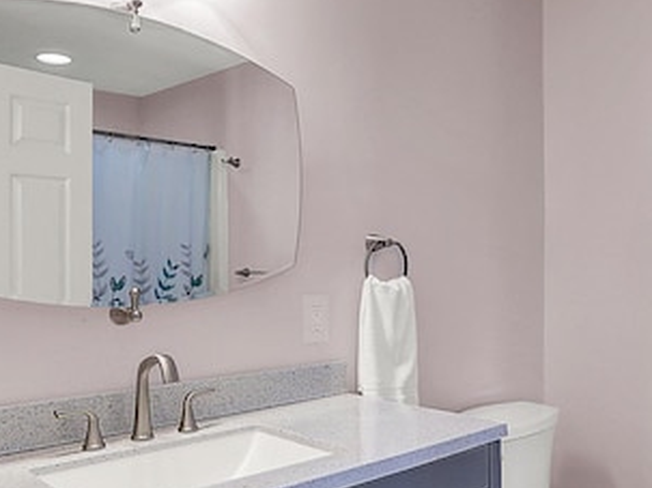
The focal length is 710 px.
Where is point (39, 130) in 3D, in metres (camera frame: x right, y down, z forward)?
(-0.56, -0.22, 1.50)

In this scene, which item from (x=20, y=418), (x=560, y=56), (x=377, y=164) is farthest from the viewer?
(x=560, y=56)

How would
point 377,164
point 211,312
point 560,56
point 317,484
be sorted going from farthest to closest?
point 560,56 → point 377,164 → point 211,312 → point 317,484

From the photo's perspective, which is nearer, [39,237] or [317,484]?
[317,484]

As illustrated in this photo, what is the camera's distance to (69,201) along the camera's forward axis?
1521 mm

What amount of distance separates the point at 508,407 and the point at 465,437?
2.92 ft

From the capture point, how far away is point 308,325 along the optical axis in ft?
6.32

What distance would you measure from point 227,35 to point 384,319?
0.84 m

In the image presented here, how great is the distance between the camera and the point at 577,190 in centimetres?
258

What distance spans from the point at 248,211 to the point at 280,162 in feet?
0.54

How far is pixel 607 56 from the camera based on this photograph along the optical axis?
2.50m

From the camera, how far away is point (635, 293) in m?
2.39

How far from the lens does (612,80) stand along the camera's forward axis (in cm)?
249

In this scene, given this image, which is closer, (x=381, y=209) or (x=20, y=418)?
(x=20, y=418)

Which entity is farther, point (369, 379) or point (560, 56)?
point (560, 56)

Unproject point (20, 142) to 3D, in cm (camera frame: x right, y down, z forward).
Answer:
(-59, -20, 147)

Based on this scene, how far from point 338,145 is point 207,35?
47cm

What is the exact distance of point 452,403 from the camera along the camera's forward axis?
2.29 m

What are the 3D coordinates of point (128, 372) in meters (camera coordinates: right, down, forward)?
(-0.43, 0.28, 1.60)

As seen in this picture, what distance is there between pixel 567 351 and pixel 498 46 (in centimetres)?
114

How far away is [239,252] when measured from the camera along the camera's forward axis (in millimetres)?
1774

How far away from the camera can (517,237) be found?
8.40 ft

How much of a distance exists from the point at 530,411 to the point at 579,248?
70cm
